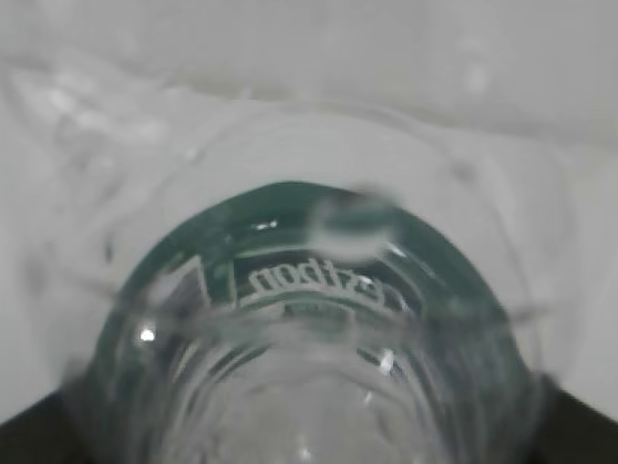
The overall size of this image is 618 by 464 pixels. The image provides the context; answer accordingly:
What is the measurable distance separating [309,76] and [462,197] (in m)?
0.146

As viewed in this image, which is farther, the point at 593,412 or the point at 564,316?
the point at 564,316

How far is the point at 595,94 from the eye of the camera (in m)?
0.350

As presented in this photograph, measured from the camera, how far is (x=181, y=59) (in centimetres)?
40.1

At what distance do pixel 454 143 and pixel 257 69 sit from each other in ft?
0.498

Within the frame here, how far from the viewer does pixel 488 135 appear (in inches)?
14.51

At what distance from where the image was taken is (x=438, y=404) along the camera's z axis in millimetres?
104

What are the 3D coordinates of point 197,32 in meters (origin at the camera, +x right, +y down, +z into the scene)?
(-0.080, -0.143, 0.383)

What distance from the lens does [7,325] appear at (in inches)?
9.98

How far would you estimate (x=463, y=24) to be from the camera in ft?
1.114

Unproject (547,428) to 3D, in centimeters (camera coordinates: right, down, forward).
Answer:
(3.1, 2.5, 7.3)

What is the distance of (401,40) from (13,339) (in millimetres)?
282

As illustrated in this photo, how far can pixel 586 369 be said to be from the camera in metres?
0.235

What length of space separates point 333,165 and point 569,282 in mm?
151

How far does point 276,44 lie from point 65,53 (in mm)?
169

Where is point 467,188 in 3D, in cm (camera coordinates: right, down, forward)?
(9.6, -2.6, 32.9)

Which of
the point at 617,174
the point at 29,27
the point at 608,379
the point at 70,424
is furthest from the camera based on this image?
the point at 29,27

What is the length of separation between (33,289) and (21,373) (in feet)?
0.161

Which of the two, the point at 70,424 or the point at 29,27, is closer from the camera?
the point at 70,424

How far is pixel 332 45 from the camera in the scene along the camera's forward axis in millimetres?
368

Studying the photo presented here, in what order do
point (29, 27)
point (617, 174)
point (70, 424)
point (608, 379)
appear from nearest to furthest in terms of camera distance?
point (70, 424) → point (608, 379) → point (617, 174) → point (29, 27)

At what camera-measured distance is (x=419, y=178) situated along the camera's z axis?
33.7 cm

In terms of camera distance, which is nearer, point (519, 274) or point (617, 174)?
point (519, 274)
